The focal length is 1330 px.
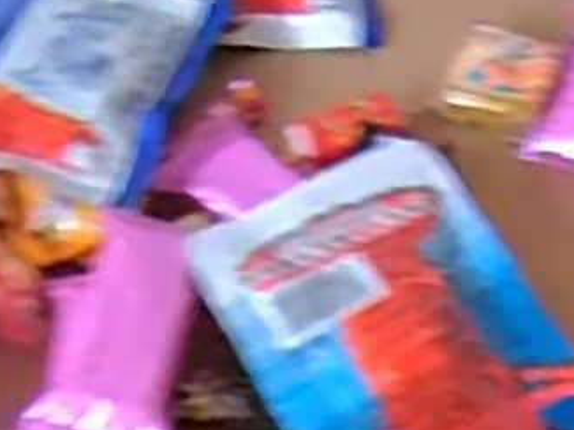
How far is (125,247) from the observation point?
45.2 cm

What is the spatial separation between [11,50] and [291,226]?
0.14 m

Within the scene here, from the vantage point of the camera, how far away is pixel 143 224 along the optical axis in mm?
463

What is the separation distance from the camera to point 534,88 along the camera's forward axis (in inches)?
20.03

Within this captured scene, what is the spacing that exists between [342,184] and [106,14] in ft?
0.42

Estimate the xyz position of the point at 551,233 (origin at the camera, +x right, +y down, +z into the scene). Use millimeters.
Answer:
(96, 7, 481)

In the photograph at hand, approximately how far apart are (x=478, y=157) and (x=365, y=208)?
58 millimetres

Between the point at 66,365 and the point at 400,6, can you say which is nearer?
the point at 66,365

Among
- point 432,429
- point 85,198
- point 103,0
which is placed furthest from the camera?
point 103,0

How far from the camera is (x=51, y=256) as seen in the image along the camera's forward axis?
47.6 cm

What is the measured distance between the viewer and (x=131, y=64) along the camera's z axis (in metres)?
0.52

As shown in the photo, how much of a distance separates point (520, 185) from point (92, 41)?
17.5cm

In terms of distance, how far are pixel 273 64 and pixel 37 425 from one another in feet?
0.66

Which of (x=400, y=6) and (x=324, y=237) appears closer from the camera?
(x=324, y=237)

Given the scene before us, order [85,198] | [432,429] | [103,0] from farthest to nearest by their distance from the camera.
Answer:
[103,0], [85,198], [432,429]

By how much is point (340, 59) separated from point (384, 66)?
0.02m

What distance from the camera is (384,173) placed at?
0.48 meters

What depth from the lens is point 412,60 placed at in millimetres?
556

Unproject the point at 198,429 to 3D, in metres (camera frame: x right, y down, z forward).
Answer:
(-0.029, 0.070, 0.443)

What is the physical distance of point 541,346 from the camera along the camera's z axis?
0.45 meters

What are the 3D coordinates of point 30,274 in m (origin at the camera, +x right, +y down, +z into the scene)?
(-0.090, 0.021, 0.475)

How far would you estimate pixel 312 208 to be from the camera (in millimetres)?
467
